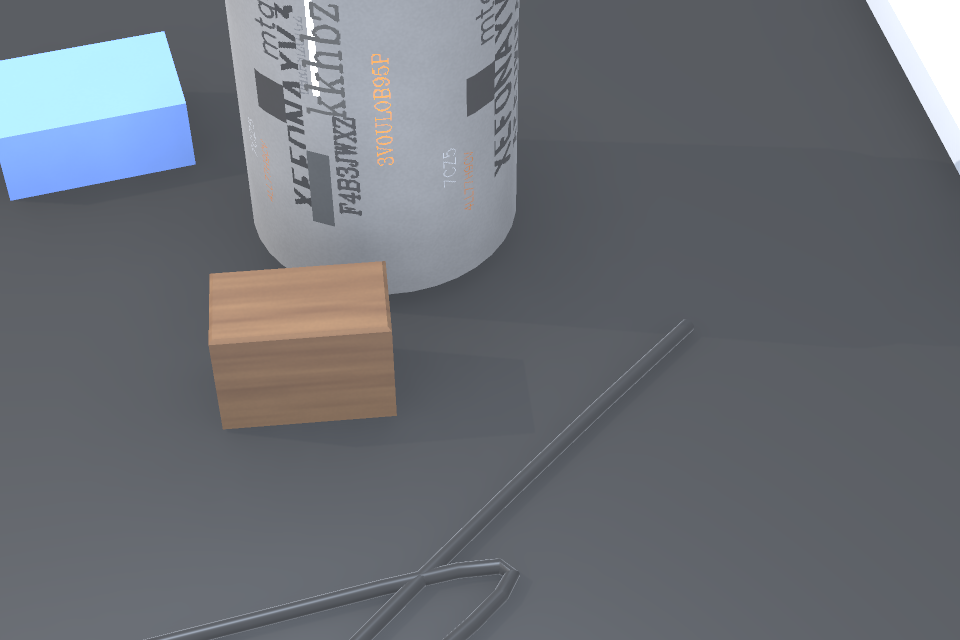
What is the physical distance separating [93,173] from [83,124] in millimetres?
17

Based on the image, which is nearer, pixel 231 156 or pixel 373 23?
pixel 373 23

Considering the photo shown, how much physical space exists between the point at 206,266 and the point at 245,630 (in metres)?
0.116

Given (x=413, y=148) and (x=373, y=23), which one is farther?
(x=413, y=148)

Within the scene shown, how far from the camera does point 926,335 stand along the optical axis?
425 mm

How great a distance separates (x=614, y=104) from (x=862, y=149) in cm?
7.1

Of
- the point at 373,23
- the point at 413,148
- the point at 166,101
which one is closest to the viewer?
the point at 373,23

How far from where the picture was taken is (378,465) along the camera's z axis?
1.301 feet

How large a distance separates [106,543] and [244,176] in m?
0.127

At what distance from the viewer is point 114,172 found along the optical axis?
1.528 feet

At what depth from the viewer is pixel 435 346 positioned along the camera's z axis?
42.3 cm

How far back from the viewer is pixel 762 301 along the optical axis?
0.434 meters

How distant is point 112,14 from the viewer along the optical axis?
522 mm

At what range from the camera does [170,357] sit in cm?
42.1

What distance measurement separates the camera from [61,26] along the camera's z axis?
1.699 ft

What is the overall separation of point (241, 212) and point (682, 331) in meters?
0.124

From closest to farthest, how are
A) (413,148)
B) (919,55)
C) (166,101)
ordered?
(413,148)
(166,101)
(919,55)

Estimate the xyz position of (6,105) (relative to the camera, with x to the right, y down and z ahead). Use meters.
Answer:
(-0.127, -0.058, 0.457)

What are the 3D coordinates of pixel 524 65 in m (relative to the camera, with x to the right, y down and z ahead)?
(0.013, -0.075, 0.503)

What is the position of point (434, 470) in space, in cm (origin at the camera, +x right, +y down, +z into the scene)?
(-1.1, 3.5, 39.5)

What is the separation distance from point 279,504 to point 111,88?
13.9cm

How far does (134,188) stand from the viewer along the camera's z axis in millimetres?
465

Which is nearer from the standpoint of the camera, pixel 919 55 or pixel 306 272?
pixel 306 272
